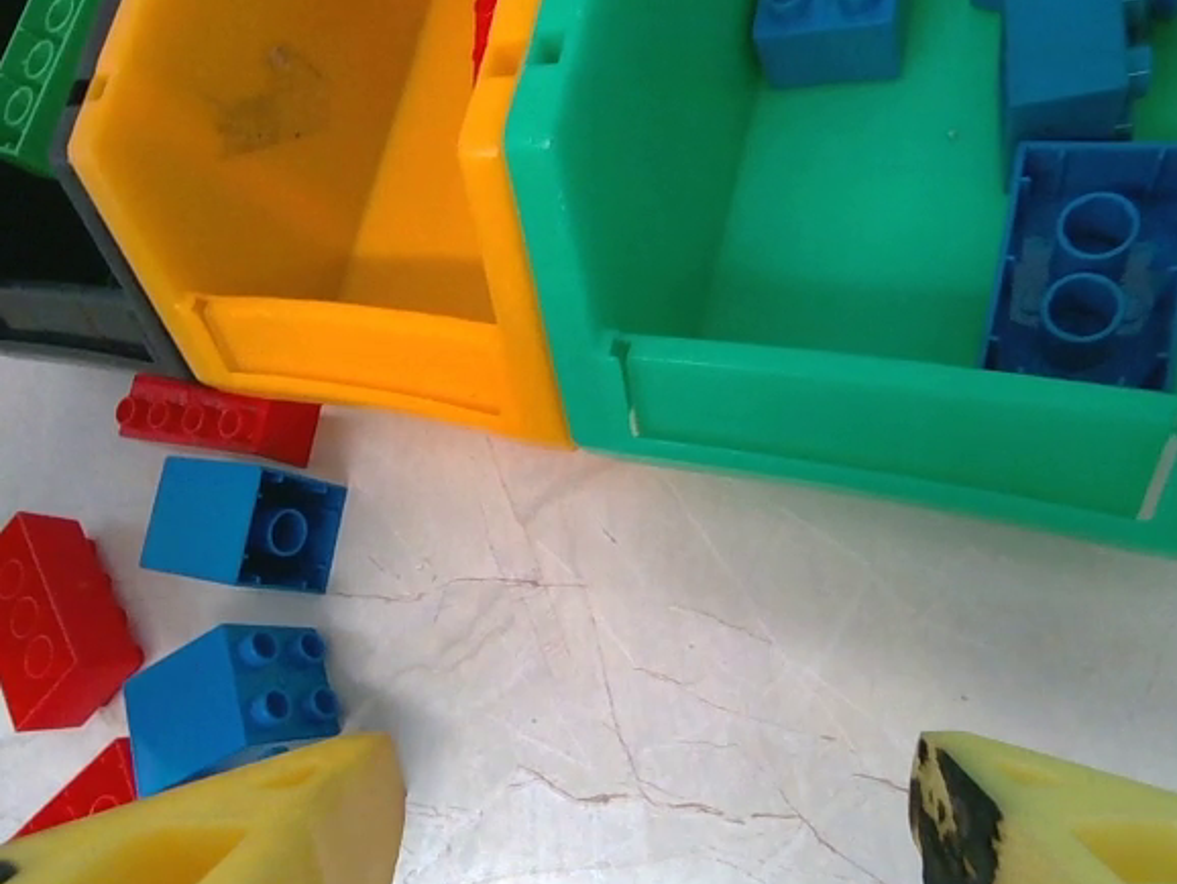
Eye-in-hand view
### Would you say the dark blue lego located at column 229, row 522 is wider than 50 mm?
No

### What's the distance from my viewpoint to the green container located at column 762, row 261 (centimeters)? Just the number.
19.2

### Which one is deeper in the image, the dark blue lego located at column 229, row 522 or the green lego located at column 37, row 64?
green lego

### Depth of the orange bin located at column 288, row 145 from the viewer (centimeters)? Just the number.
21.9

